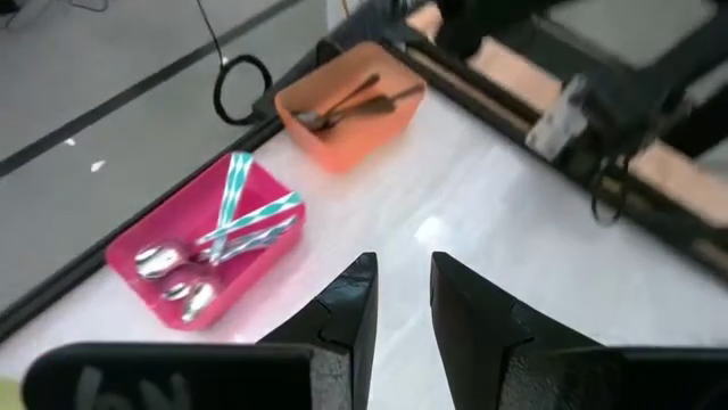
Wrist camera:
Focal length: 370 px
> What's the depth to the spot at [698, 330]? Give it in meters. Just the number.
0.458
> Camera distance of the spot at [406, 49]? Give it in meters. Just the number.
0.637
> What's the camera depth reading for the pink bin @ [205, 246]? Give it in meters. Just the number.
0.435
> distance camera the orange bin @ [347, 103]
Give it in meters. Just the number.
0.566
